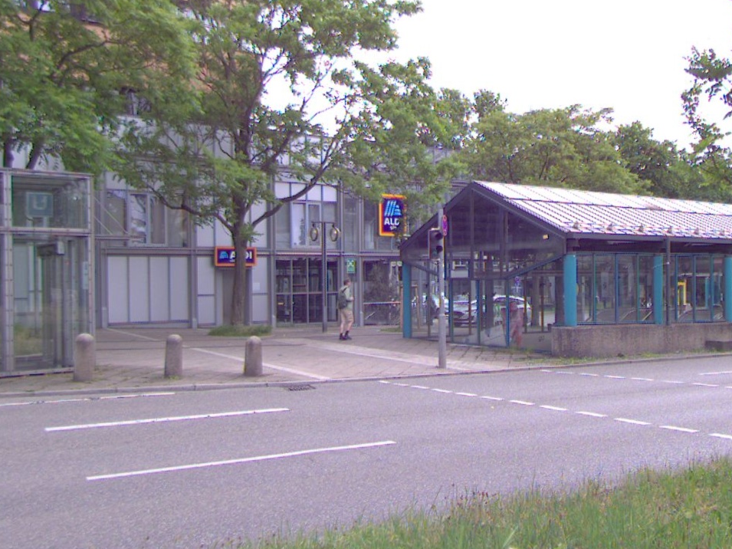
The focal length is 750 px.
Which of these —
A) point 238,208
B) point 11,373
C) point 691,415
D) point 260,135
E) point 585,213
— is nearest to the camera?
point 691,415

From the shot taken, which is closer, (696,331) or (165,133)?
(696,331)

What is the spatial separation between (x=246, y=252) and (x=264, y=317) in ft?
8.95

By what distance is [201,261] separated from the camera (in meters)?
30.4

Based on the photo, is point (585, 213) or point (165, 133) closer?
point (585, 213)

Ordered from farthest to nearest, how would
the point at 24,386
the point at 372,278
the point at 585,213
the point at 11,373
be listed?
the point at 372,278 > the point at 585,213 > the point at 11,373 > the point at 24,386

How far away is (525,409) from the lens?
941cm

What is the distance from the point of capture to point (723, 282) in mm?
22282

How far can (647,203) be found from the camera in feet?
77.9

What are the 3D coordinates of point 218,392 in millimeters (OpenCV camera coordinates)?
(-2269, 1764, 11850)

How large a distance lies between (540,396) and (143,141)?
18.6 metres

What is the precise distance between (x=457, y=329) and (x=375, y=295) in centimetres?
1381

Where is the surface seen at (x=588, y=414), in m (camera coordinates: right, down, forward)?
(2.67, 1.61, 8.87)

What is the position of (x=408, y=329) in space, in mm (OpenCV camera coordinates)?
(1367, 1692, 24188)

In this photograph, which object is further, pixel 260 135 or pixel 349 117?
pixel 260 135

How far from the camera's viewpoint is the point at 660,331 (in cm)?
2003

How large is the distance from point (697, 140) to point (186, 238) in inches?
1065

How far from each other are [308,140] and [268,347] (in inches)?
461

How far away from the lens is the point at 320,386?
12.4 metres

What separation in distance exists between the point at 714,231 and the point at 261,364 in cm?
1465

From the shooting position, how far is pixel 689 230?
21366 mm

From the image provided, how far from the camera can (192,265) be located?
30.1 metres

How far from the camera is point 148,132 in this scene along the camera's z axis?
90.4ft
